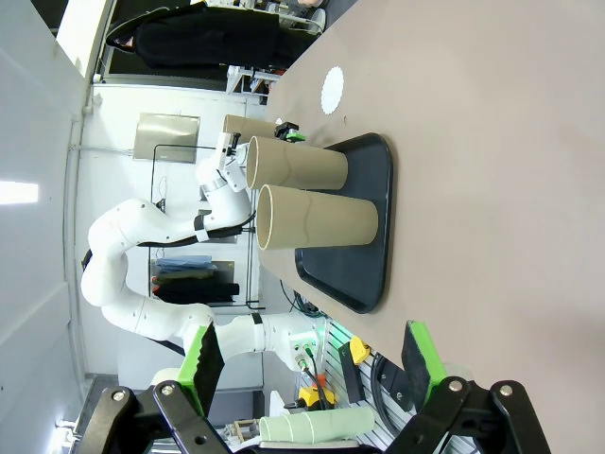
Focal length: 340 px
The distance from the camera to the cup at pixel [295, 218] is 42.1 centimetres.
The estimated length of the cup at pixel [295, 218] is 16.9 centimetres.
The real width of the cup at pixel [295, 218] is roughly 7.1 centimetres.
